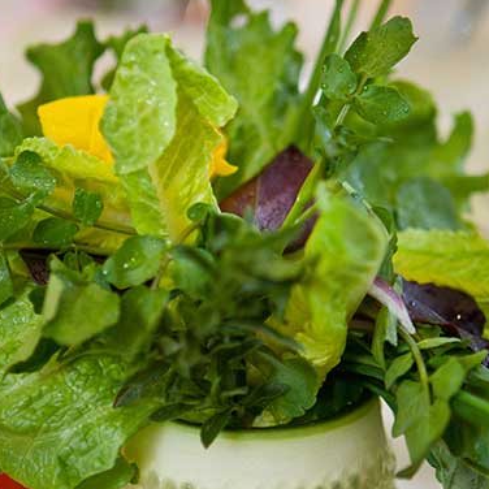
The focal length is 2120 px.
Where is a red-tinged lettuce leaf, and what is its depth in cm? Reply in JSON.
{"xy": [273, 194], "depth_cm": 50.4}
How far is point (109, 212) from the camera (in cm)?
48.6
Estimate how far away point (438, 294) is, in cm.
51.3
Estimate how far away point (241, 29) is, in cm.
55.8
